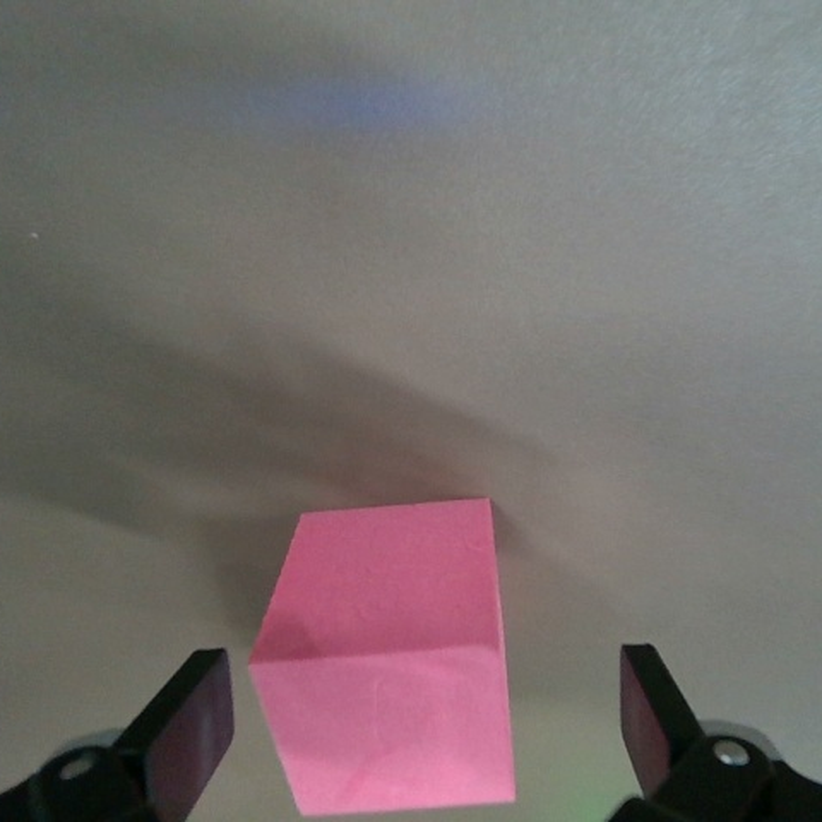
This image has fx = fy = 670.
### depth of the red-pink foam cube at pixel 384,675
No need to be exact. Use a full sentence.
From the lens, the red-pink foam cube at pixel 384,675 is about 14 centimeters away.

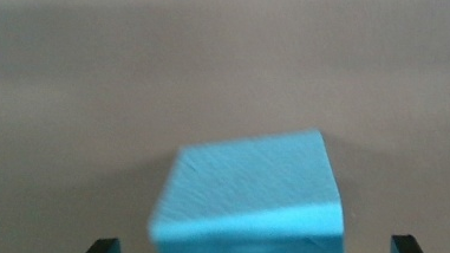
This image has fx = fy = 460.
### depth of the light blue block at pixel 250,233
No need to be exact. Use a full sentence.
From the lens, the light blue block at pixel 250,233 is about 13 centimeters away.

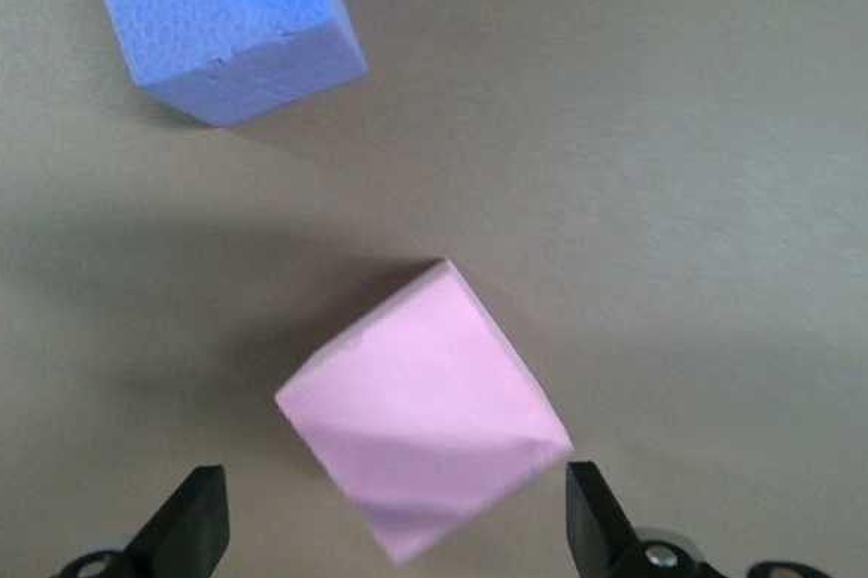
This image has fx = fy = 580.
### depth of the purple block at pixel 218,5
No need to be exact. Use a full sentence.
From the lens, the purple block at pixel 218,5 is about 15 centimeters away.

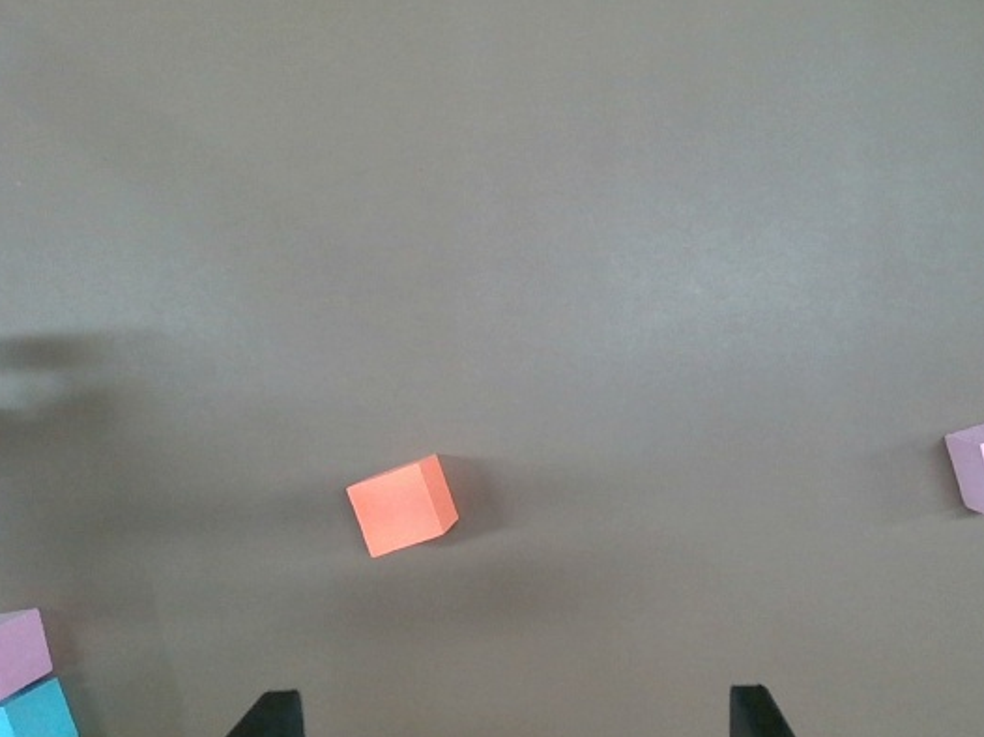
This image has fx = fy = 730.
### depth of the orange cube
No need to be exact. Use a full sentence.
From the lens, the orange cube is about 56 centimeters away.

